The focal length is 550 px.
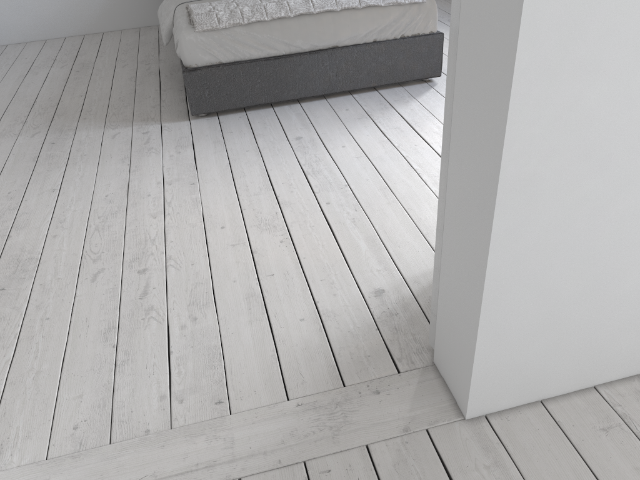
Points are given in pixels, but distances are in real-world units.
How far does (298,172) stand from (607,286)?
1704 millimetres

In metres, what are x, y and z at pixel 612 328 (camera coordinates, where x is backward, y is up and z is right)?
(-1.49, -0.24, 0.78)

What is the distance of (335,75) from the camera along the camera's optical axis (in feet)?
11.4

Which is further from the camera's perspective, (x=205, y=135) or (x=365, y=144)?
(x=205, y=135)

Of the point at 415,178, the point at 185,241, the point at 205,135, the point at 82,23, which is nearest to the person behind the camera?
the point at 185,241

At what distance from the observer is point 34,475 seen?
1503 millimetres

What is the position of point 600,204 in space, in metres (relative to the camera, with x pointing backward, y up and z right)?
(-1.22, 0.07, 0.62)

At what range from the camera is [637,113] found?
110 centimetres

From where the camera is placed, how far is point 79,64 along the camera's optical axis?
453cm

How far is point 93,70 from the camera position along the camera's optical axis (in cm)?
437

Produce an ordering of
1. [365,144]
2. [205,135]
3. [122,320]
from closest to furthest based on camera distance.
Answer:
1. [122,320]
2. [365,144]
3. [205,135]

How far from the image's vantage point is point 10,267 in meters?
2.29

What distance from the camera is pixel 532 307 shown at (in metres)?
1.36

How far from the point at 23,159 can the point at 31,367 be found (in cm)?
173

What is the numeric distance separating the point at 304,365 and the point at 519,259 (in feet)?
2.62

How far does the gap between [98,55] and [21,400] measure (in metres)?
3.76

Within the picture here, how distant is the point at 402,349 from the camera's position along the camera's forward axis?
5.86 feet

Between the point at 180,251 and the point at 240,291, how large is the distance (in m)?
0.40

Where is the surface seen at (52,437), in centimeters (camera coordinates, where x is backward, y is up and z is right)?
(-160, -58, -77)

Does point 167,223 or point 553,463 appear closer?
point 553,463

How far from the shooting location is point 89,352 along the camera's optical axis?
187 cm

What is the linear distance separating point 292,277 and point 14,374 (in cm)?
99

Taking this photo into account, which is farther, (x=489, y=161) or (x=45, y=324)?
(x=45, y=324)
